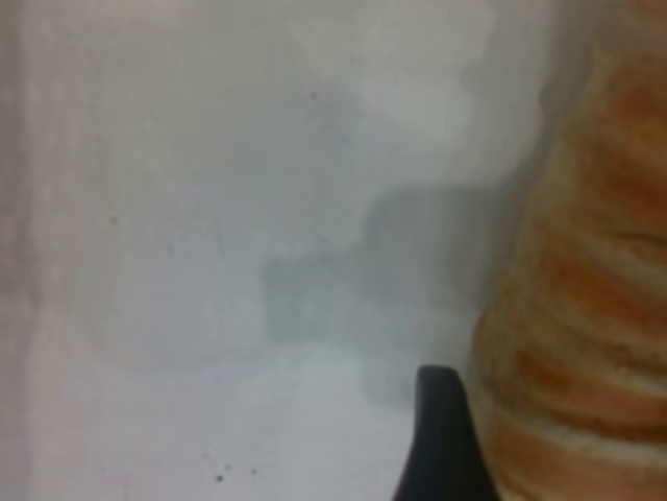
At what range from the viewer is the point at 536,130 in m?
0.127

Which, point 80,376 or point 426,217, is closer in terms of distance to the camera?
point 426,217

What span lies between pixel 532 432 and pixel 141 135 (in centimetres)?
9.5

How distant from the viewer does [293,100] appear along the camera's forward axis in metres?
0.127

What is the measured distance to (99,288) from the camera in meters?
0.146

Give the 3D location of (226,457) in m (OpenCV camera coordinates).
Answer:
(-0.026, 0.052, 0.165)

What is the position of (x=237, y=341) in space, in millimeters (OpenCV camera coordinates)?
(-22, 21, 151)

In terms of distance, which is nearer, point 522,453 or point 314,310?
point 522,453

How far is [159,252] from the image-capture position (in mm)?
142

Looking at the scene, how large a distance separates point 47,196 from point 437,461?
0.098 meters

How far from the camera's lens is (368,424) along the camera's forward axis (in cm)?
15.9

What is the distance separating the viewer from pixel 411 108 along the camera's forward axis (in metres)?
0.127

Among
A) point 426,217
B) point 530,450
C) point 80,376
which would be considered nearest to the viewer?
point 530,450

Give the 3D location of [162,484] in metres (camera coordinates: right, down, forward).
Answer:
(-0.044, 0.061, 0.170)

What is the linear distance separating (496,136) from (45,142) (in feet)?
0.304

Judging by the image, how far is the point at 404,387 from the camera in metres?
0.154

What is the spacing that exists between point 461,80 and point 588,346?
0.055 metres

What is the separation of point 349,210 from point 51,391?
0.289ft

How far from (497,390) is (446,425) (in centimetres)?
2.3

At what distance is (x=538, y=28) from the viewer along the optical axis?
12.0 centimetres

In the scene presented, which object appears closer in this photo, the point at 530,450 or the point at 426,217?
the point at 530,450

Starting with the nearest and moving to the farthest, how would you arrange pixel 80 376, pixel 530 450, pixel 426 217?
pixel 530 450 < pixel 426 217 < pixel 80 376

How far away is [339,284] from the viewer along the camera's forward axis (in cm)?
14.3
